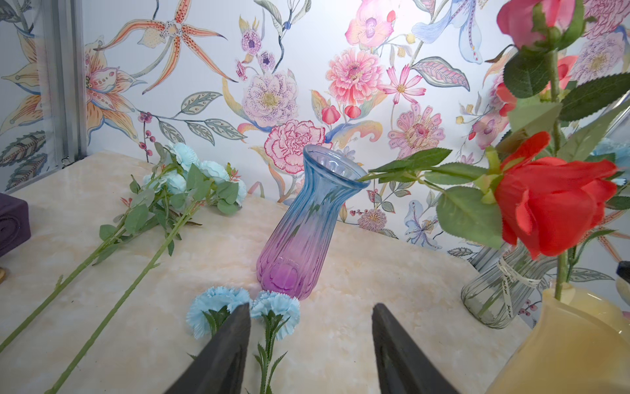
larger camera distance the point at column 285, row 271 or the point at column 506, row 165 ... point at column 285, row 271
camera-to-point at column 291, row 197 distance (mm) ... 594
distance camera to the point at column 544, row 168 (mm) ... 151
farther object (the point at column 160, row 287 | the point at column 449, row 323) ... point at column 449, row 323
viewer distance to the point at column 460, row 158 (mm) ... 605
